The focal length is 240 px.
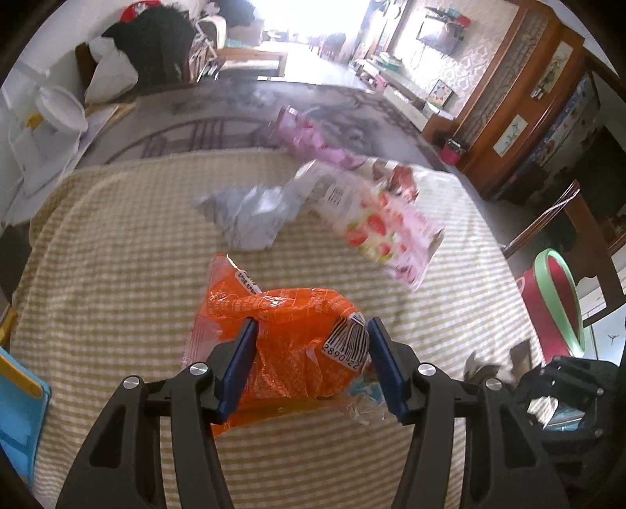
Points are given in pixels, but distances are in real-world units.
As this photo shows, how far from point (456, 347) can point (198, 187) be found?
34.3 centimetres

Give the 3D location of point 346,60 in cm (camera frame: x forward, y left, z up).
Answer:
(335.6, -63.9, 389.6)

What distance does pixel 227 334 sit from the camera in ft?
0.38

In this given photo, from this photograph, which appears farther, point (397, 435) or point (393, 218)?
point (393, 218)

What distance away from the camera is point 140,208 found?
215mm

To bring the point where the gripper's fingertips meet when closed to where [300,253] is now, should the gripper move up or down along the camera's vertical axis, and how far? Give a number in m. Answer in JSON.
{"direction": "up", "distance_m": 0.044}

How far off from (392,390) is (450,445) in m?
0.03

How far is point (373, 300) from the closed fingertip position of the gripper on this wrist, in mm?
113

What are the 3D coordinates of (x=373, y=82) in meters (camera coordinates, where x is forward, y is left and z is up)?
(2.643, -0.860, 2.582)

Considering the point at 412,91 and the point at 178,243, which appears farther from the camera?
the point at 412,91

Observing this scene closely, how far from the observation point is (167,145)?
0.28m

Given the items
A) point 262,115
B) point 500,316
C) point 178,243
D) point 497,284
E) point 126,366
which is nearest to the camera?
point 126,366

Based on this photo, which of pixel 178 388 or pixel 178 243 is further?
pixel 178 243

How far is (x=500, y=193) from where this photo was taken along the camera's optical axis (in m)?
1.86

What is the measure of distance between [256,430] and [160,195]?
0.26 meters

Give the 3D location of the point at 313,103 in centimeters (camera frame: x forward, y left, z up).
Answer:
(42.1, -0.1, 33.3)

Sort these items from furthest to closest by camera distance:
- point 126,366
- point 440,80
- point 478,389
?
point 440,80
point 126,366
point 478,389

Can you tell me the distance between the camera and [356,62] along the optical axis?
2899mm

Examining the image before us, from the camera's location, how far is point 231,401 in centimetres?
6.9

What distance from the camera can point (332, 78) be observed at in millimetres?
2655

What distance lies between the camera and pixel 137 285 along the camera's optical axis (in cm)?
17.7

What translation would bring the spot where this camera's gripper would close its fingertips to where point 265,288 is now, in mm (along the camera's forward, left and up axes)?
(77, 41, 13)

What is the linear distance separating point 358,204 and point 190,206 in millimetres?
175

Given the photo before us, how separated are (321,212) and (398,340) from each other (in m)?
0.14

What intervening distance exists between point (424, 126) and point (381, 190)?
2.53m

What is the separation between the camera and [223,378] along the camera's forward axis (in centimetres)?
7.1

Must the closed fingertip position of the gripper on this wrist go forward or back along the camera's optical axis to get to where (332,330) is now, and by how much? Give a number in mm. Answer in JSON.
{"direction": "back", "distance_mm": 31}
